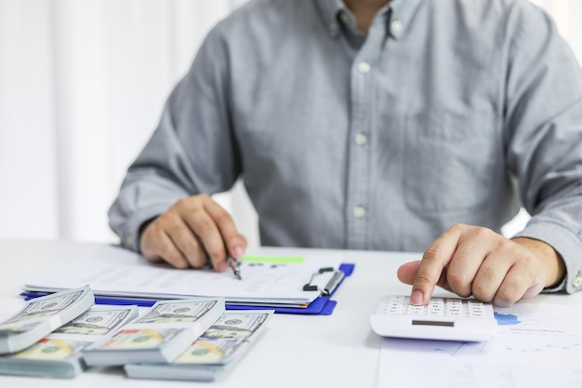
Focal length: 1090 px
Roughly how long would you say the blue clipboard at [313, 308] is (millimetres)? Leave out the unit.
283
Which of these two is further from the camera: the white calculator at [434, 319], the clipboard metal clip at [329, 283]?
clipboard metal clip
When you look at this picture and think about how far things are from the camera, which would you say is nearer, the hundred dollar bill at [208, 349] or the blue clipboard at [313, 308]?
hundred dollar bill
How far apart are the clipboard metal clip at [329, 283] and the blue clipboard at [313, 308] in real space, point to point (millimetres)? Leave out the unit.
71
